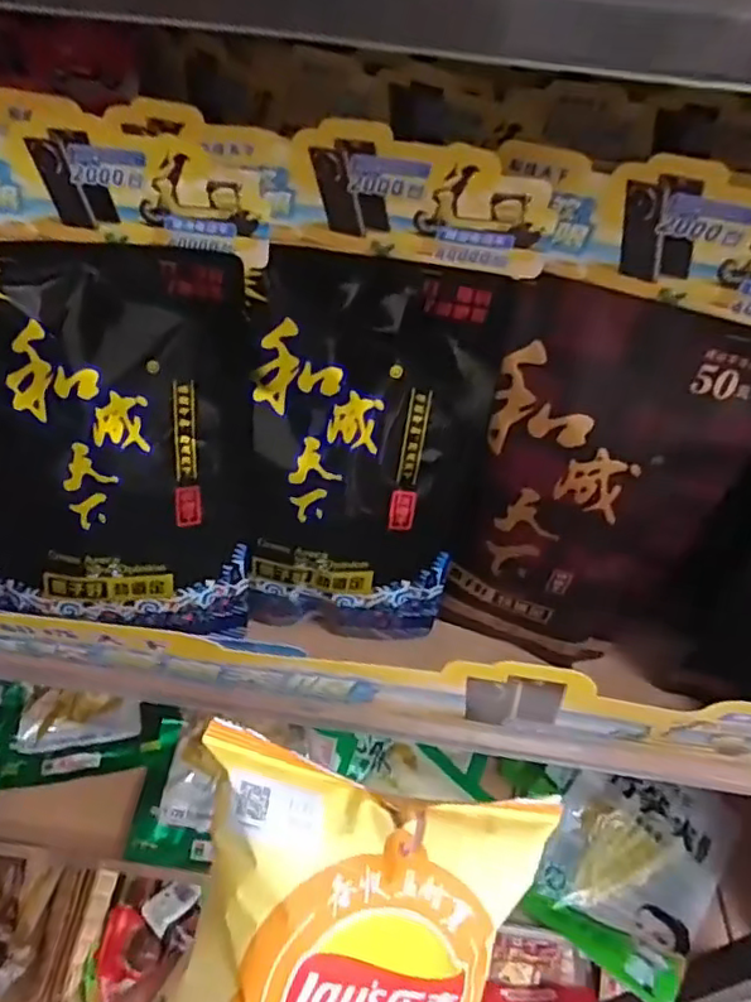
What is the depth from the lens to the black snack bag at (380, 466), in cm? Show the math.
Edges: (393, 260), (336, 633)
Actual span parallel to the image plane ≈ 18.5 cm
Span in the image = √((393 − 336)² + (633 − 260)²) = 377 px
Focal length ≈ 720 px
Depth = focal length × actual span ÷ span in the image = 720 × 18.5 ÷ 377 = 35.3 cm
